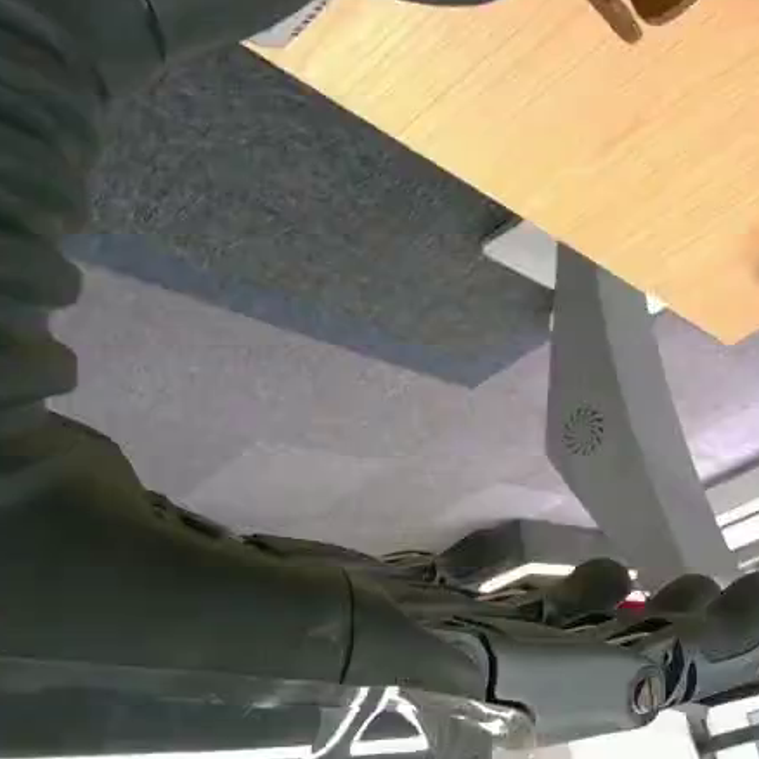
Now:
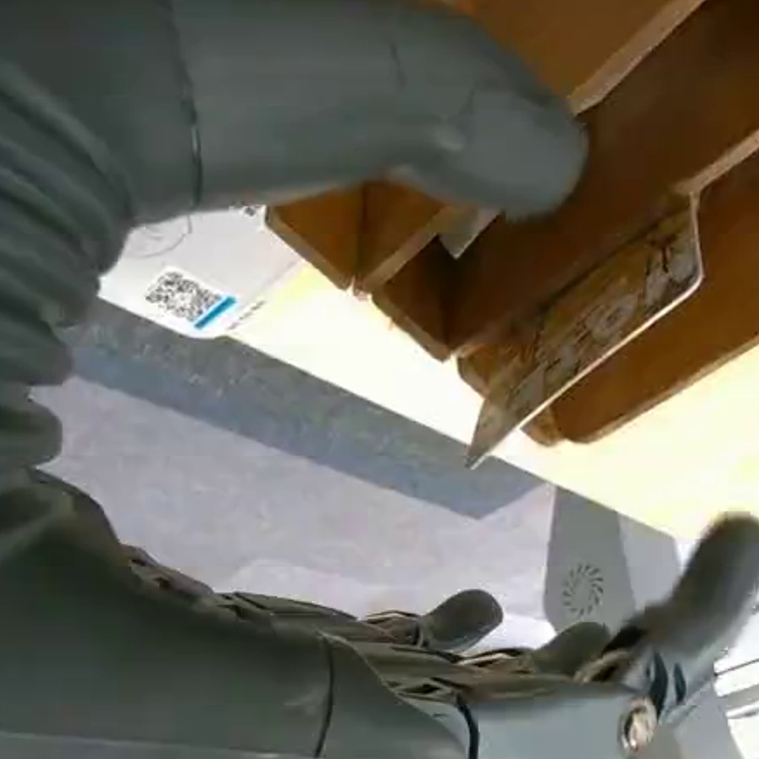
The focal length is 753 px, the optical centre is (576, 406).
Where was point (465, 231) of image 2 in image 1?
out of view
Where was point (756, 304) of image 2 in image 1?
out of view
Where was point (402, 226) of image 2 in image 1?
out of view
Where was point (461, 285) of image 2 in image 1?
out of view
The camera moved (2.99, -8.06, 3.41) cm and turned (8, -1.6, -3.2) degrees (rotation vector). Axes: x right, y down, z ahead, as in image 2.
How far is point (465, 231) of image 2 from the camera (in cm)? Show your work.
Match in image 1: out of view, so can't triangulate
Estimated depth ≈ 17.6 cm
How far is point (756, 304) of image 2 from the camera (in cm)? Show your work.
Match in image 1: out of view, so can't triangulate
Estimated depth ≈ 14.9 cm
